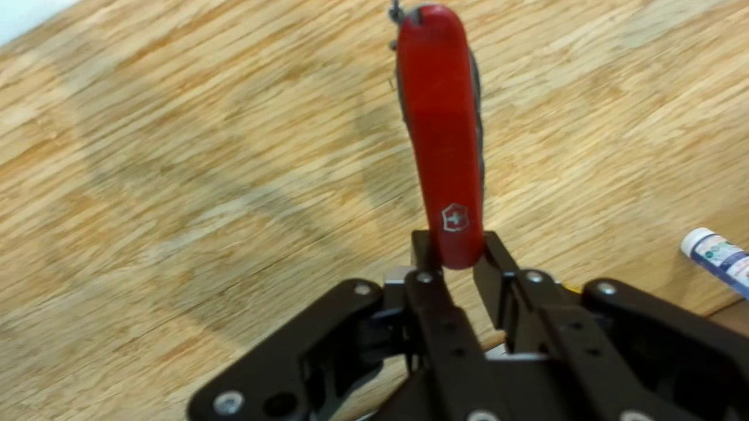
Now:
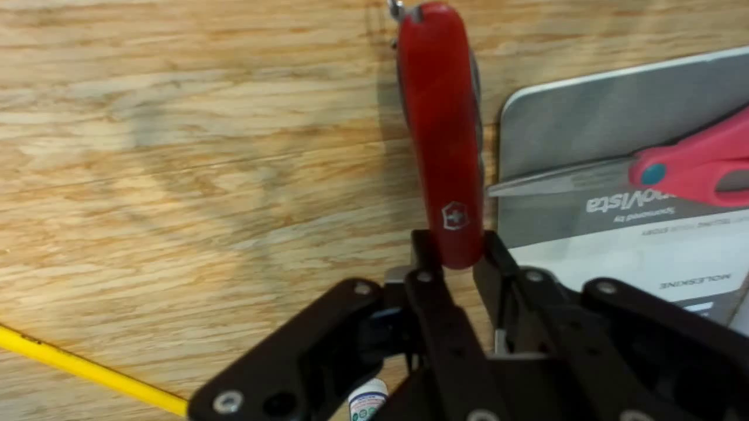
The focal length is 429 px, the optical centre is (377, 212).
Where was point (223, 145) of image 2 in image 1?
[632, 55]
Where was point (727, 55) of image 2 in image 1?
out of view
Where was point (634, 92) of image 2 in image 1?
out of view
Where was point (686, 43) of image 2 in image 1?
out of view
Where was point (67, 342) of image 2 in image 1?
hidden
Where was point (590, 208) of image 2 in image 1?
out of view
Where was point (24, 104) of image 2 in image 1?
[523, 68]
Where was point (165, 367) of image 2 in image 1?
[560, 260]
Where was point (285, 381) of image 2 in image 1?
on the gripper
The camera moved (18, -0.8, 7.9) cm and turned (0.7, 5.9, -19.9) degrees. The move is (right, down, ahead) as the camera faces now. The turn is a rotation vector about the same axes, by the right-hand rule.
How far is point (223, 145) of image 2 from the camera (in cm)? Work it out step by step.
Same point in image 1: (632, 55)
Lens distortion: small
With the camera's turn undone = (632, 55) rotated by (-0.7, -5.9, 19.9) degrees = (610, 153)
Disparity in x = 610 - 223 = 387 px
Pixels from centre = 610 - 377 = 233 px
Depth = (focal length * move right - pixels from centre * move ahead) / disparity = (429 * 18 - 233 * 7.9) / 387 = (7722 - 1840.7) / 387 = 5881.3 / 387 = 15.2 cm
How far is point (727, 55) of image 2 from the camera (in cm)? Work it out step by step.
Same point in image 1: out of view, so can't triangulate
Estimated depth ~ 15.4 cm
